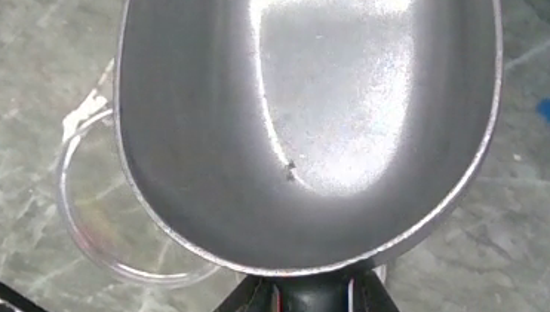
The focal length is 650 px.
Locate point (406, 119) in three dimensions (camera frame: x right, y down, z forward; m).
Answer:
(0.030, -0.008, 0.144)

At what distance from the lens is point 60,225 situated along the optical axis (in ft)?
1.297

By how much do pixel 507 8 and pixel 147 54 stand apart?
0.251 metres

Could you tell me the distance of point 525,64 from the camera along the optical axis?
1.117 ft

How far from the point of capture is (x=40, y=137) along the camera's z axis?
383mm

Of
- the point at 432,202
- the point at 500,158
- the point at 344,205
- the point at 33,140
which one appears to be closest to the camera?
the point at 432,202

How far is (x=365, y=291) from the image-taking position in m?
0.113

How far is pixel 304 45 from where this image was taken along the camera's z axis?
0.507 ft

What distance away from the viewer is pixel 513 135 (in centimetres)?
35.1

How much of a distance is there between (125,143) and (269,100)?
0.124ft

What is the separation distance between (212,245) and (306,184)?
31 millimetres

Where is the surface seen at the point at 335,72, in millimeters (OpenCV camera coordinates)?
(15, -20, 152)

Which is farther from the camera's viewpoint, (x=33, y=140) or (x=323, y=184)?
(x=33, y=140)

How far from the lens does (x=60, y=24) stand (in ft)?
1.196

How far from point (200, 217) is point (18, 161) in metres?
0.287

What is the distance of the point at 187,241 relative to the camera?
126 mm

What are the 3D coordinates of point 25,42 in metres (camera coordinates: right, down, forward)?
(-0.135, -0.061, 0.370)

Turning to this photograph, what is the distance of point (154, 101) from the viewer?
0.461 feet

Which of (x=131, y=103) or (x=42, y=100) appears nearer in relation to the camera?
(x=131, y=103)

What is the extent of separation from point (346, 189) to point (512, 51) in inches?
9.15

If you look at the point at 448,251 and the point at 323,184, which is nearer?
the point at 323,184

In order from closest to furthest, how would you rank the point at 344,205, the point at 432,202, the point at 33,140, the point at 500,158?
1. the point at 432,202
2. the point at 344,205
3. the point at 500,158
4. the point at 33,140

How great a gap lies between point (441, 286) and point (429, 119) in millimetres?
261
